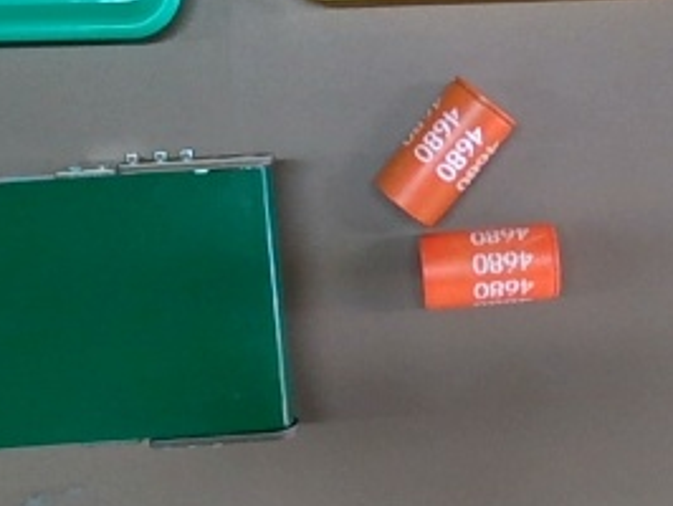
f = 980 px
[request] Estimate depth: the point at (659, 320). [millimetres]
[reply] Approximately 606 mm
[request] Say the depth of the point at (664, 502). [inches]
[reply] Approximately 24.8 in
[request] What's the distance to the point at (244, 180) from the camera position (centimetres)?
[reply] Approximately 53.7 cm
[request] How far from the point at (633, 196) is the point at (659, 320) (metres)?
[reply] Approximately 0.082 m
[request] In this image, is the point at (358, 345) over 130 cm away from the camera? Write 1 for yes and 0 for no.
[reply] 0
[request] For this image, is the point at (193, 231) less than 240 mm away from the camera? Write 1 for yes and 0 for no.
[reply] 0
